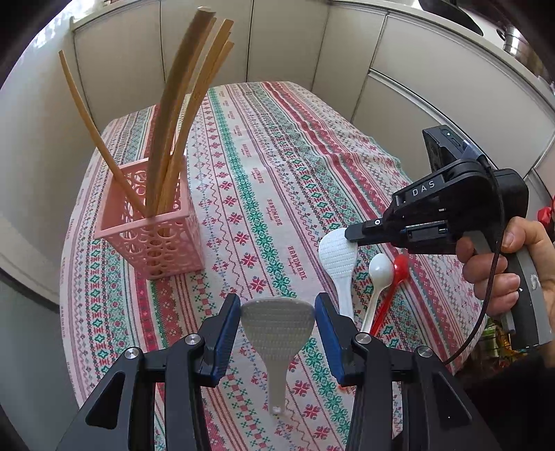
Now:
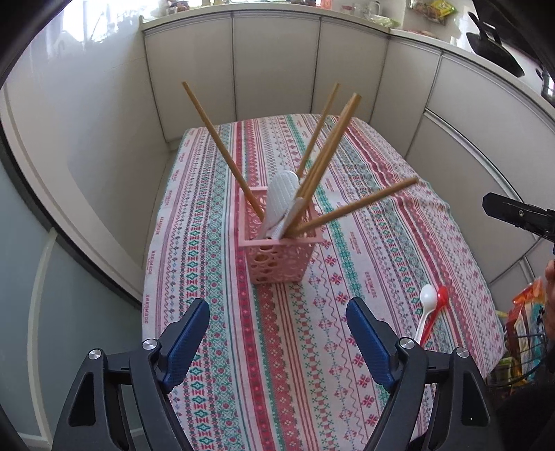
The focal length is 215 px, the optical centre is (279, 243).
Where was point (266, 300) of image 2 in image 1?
[166, 297]
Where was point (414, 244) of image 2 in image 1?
[356, 206]
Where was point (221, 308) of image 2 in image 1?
[121, 312]
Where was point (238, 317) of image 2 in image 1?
[138, 321]
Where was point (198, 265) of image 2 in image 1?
[100, 265]
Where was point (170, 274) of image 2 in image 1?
[77, 280]
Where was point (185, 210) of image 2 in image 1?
[92, 207]
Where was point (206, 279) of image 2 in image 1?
[107, 280]
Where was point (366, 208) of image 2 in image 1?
[290, 170]
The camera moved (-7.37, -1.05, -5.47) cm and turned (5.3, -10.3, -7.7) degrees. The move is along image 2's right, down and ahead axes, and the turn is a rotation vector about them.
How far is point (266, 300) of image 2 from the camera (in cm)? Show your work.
In image 1: (166, 297)
Lens distortion: too large to triangulate
Depth: about 26.5 cm
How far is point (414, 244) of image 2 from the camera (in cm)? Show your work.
In image 1: (356, 206)
Lens distortion: too large to triangulate
Depth: about 32.6 cm
